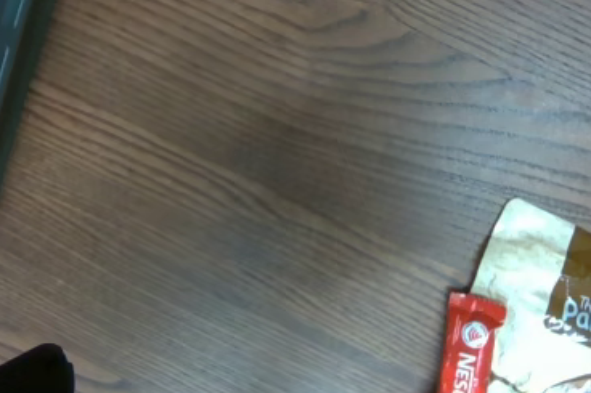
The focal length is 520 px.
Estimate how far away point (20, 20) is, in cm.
27.9
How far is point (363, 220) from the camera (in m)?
0.324
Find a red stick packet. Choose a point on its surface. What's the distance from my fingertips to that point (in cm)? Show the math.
Where the fingertips would meet: at (334, 375), depth ≈ 9.5 cm
Red stick packet: at (474, 311), depth ≈ 30.7 cm
Ahead = object depth - fingertip depth = 30.7 - 9.5 = 21.2 cm
Right of the fingertips ≈ 8.0 cm
Down from the fingertips ≈ 3.8 cm
Straight-line distance = sqrt(ahead^2 + right^2 + down^2) = sqrt(21.2^2 + 8.0^2 + 3.8^2) = 23.0 cm
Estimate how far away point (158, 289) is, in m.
0.340
